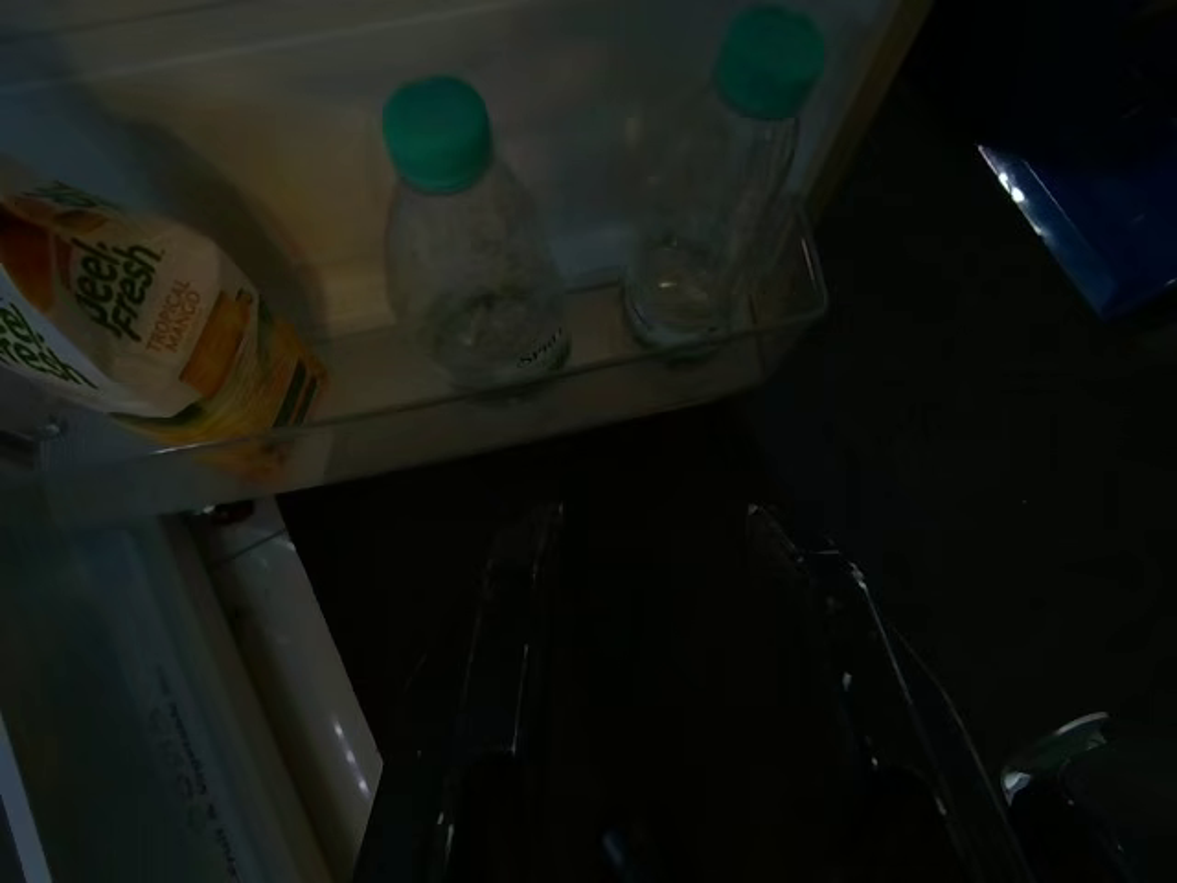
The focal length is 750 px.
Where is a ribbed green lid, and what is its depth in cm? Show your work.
Position in the image: (769, 63)
Endpoints: (722, 47), (818, 79)
Apparent size = √((818 - 722)² + (79 - 47)²) = 101 px
Physical size ≈ 3.1 cm
Distance from the camera = focal length × physical size / apparent size = 750 × 3.1 / 101 = 23.0 cm
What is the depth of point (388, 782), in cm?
6.5
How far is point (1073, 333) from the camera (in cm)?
73.1
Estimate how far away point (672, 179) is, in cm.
27.2
